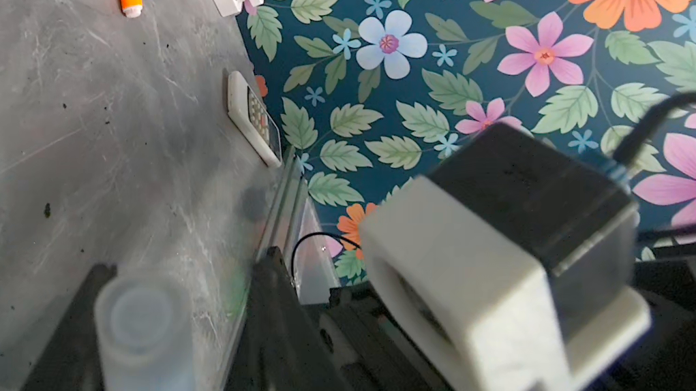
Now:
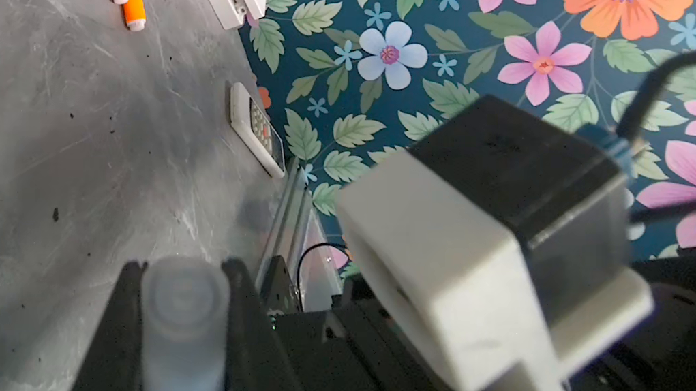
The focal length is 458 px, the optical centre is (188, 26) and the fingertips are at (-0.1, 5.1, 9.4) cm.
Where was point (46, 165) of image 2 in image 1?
[37, 158]
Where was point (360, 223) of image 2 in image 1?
[388, 249]
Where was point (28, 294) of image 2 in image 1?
[18, 295]
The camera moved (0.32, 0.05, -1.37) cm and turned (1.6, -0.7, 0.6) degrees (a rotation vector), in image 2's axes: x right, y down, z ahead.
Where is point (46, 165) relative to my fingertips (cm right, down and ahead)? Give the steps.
Same point in image 1: (37, 158)
Lens distortion: small
Without the rotation = (37, 158) rotated by (-1.6, 0.7, -0.6) degrees = (43, 173)
Parallax in y = 173 - 165 = 8 px, too small to triangulate
Depth ~ 25.1 cm
Right of the camera ~ -7.8 cm
Down from the camera ~ 7.1 cm
From the fingertips = (right, down, depth) - fingertips = (-7.8, 7.1, 25.1) - (-0.1, 5.1, 9.4) = (-7.7, 2.0, 15.7) cm
Would the fingertips close on that exact spot? no
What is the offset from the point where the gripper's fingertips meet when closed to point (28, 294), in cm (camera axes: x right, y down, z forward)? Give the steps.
Same point in image 1: (18, 295)
Lens distortion: small
Without the rotation = (18, 295) rotated by (-1.6, 0.7, -0.6) degrees = (24, 313)
Parallax in y = 313 - 294 = 19 px
Pixels from centre = 313 - 26 = 287 px
Depth = (focal length * move down - pixels from centre * move ahead) / parallax = (458 * 0.05 - 287 * (-1.37)) / 19 = (22.9 - (-393.19)) / 19 = 416.09 / 19 = 21.9 cm
Right of the camera ~ -7.6 cm
Down from the camera ~ 12.0 cm
From the fingertips = (right, down, depth) - fingertips = (-7.6, 12.0, 21.9) - (-0.1, 5.1, 9.4) = (-7.5, 6.9, 12.5) cm
Would the fingertips close on that exact spot? no
